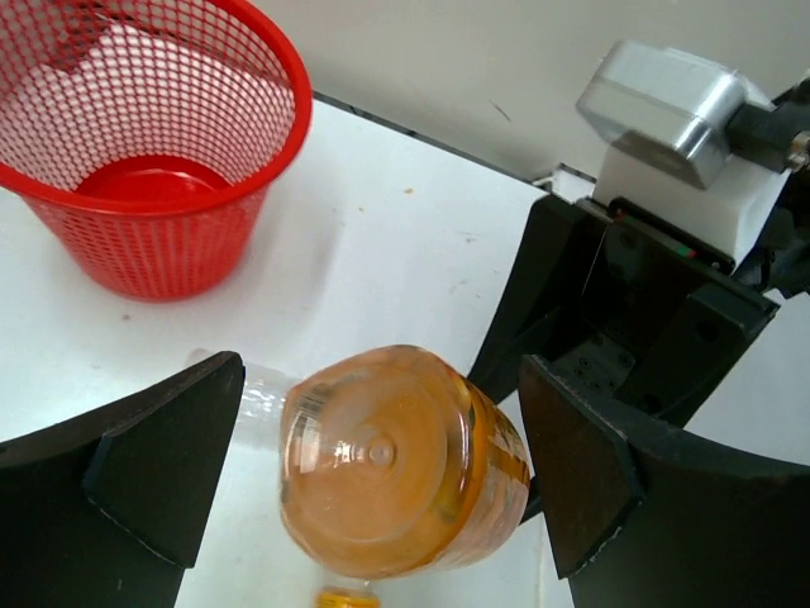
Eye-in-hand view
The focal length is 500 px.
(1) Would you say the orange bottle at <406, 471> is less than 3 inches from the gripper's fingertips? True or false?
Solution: true
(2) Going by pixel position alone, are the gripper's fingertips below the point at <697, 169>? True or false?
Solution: true
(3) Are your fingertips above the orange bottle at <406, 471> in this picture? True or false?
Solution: true
